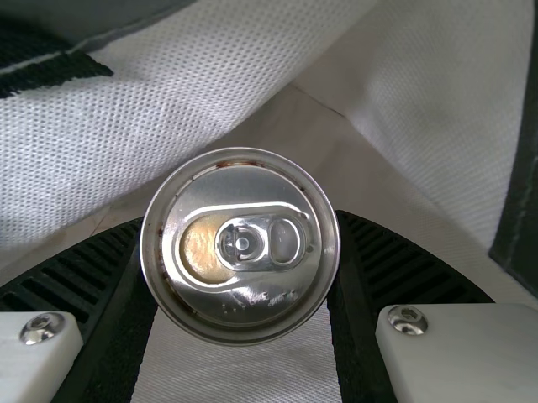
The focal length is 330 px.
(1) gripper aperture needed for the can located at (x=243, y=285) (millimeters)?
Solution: about 55 millimeters
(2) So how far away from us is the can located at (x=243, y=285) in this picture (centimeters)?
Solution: about 9.0 centimeters
